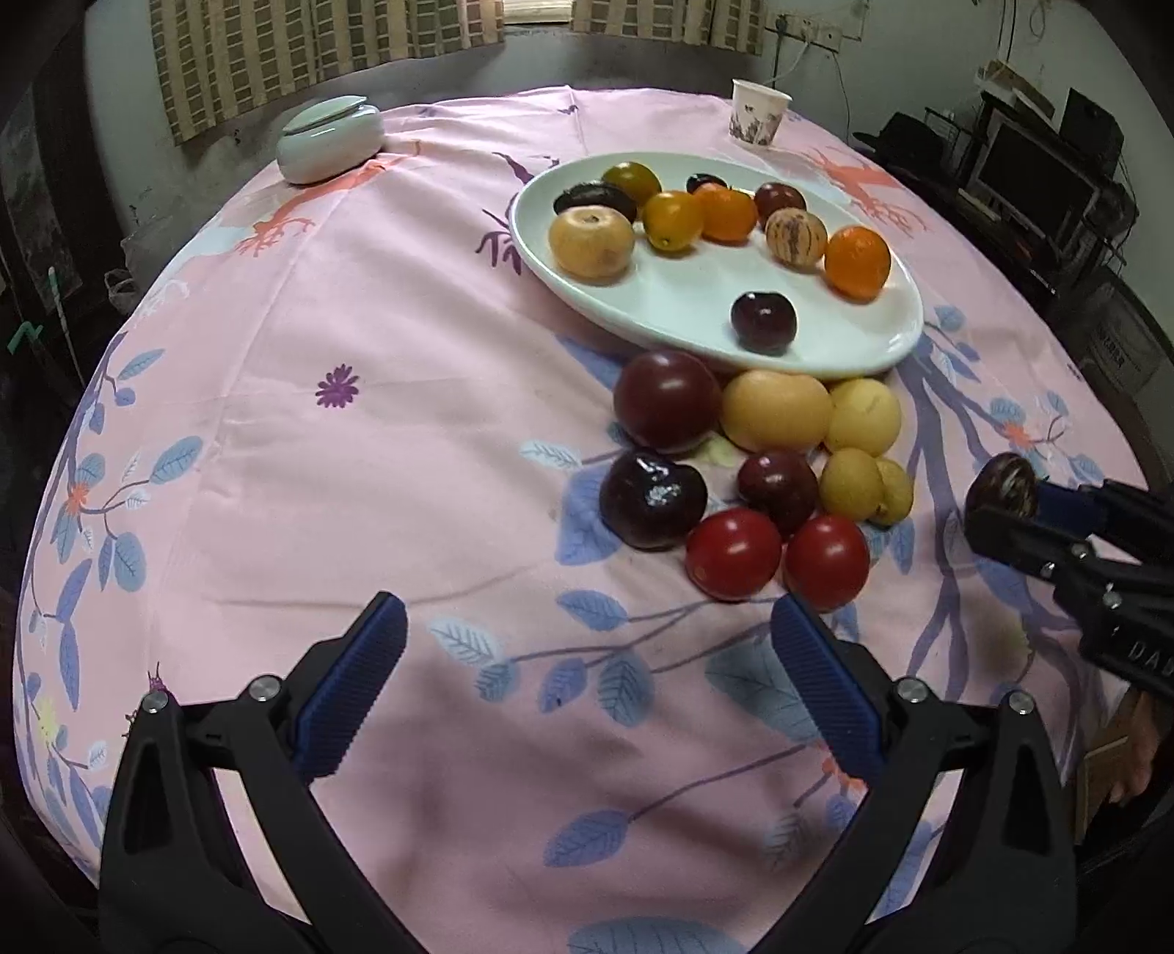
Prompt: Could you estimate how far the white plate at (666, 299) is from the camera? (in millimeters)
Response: The z-distance from the camera to the white plate at (666, 299) is 226 mm.

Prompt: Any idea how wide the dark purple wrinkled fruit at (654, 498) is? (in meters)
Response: The real-world width of the dark purple wrinkled fruit at (654, 498) is close to 0.035 m.

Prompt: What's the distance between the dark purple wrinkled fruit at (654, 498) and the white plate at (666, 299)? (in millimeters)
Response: The straight-line distance between the dark purple wrinkled fruit at (654, 498) and the white plate at (666, 299) is 130 mm.

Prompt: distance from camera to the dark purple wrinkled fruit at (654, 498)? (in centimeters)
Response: The dark purple wrinkled fruit at (654, 498) lies at roughly 14.4 cm from the camera.

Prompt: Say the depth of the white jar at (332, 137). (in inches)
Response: The range from the camera to the white jar at (332, 137) is 13.5 in.

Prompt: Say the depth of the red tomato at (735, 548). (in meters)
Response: From the lens, the red tomato at (735, 548) is about 0.133 m away.

